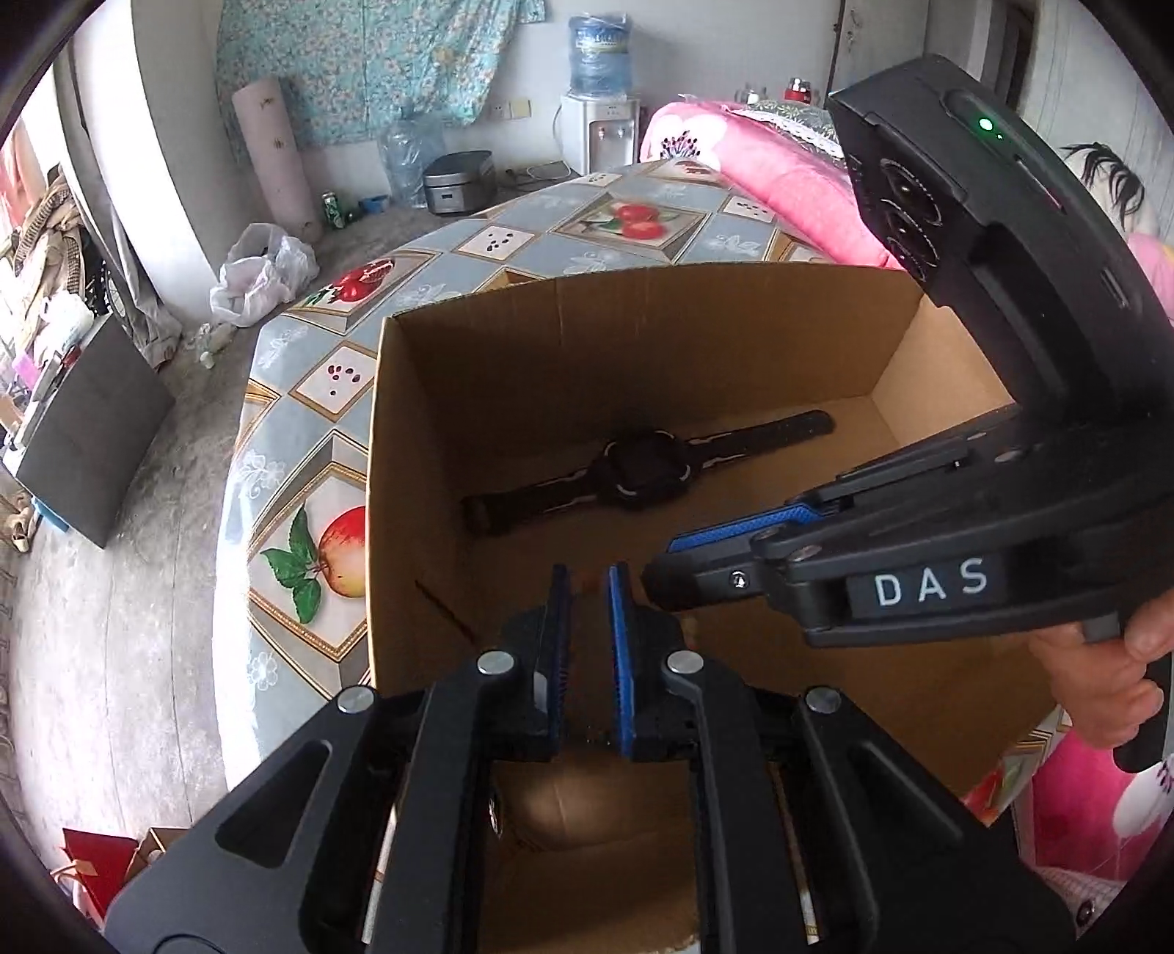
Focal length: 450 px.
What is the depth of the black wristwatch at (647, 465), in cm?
24.9
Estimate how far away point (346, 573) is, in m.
0.22
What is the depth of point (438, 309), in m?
0.17
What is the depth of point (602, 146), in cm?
153.6
